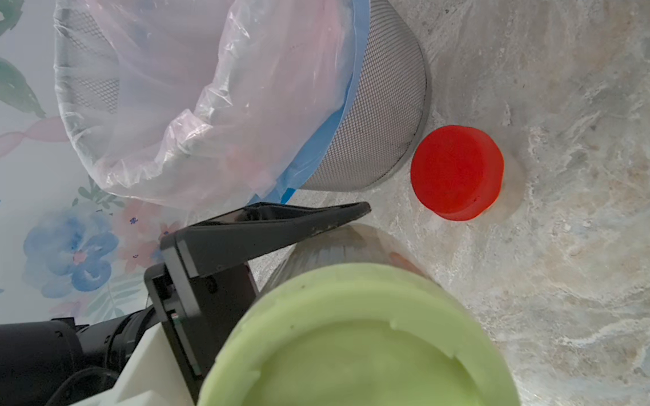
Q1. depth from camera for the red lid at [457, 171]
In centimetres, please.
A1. 29.0 centimetres

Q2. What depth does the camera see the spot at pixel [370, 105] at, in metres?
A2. 0.349 metres

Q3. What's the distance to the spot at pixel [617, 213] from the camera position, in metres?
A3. 0.322 metres

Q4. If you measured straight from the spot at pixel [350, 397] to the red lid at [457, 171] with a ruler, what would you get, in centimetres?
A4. 23.5 centimetres

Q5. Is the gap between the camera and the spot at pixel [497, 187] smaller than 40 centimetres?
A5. yes

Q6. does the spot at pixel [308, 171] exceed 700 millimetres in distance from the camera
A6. no

